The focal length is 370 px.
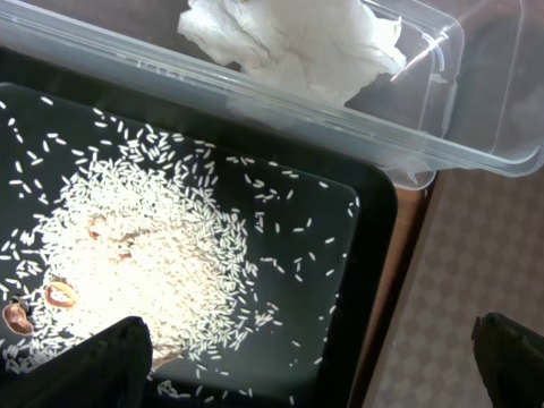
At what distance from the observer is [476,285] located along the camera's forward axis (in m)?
0.274

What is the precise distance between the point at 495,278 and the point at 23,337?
331mm

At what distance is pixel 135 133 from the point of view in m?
0.247

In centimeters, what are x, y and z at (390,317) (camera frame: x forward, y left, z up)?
(26.5, -8.8, -8.5)

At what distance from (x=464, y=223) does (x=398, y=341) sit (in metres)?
0.104

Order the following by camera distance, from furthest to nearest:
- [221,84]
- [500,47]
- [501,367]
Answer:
[500,47], [221,84], [501,367]

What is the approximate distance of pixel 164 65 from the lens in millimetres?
152

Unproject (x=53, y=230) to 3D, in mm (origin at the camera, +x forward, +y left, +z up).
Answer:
(240, 133, -16)

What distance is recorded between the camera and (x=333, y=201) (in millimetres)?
262

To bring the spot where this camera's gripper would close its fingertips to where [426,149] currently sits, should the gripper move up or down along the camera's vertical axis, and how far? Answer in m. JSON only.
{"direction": "up", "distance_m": 0.060}

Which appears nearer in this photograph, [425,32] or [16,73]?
[16,73]

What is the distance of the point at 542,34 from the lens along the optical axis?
7.48 inches

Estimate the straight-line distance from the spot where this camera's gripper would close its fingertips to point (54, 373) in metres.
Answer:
0.054

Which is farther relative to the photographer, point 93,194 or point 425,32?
point 425,32

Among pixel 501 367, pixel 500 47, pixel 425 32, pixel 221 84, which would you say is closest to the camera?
pixel 501 367

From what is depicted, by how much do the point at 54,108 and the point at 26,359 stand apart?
15.4cm

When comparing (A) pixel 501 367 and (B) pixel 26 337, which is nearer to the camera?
(A) pixel 501 367

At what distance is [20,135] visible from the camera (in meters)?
0.240

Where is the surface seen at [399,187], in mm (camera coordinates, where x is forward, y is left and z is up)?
(267, -96, 12)

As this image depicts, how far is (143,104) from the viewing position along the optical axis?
0.768ft

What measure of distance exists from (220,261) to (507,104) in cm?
20.1

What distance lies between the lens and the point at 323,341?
10.15 inches

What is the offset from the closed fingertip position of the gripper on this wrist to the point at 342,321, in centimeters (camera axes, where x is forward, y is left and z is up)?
(16.0, -4.1, -4.8)

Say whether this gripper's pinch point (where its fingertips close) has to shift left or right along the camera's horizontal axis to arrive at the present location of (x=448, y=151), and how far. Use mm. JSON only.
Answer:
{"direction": "right", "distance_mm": 75}

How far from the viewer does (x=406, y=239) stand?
0.879ft

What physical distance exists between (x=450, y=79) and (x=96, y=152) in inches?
10.06

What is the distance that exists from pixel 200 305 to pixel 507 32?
0.864 ft
